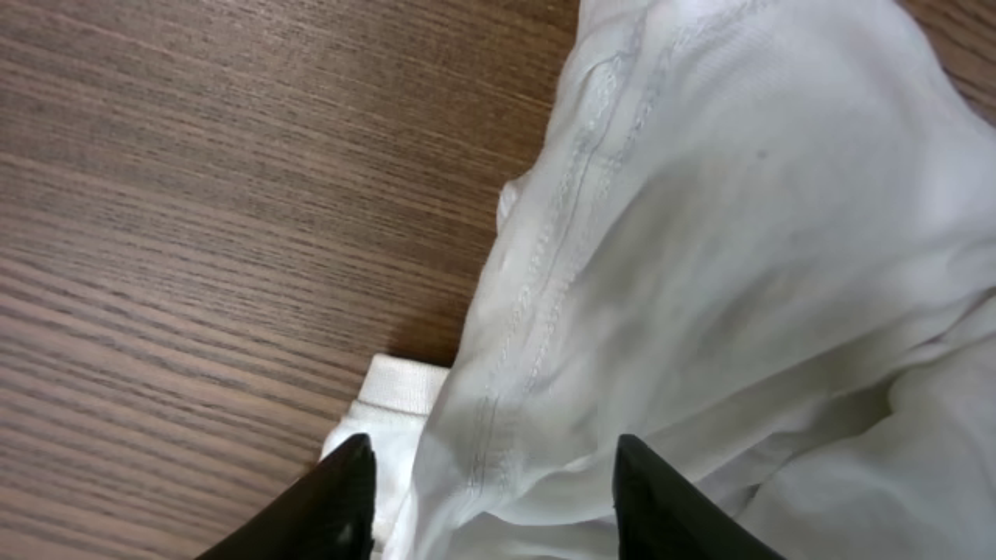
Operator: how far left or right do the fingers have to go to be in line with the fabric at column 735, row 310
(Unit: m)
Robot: Roughly 0.066 m right.
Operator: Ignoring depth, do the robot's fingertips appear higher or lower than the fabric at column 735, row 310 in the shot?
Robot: In the shot, the robot's fingertips appear lower than the fabric at column 735, row 310.
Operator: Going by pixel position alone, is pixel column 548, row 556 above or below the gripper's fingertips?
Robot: Pixel column 548, row 556 appears below the gripper's fingertips in the photo.
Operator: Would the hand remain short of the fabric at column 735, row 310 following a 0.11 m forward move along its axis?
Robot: No.
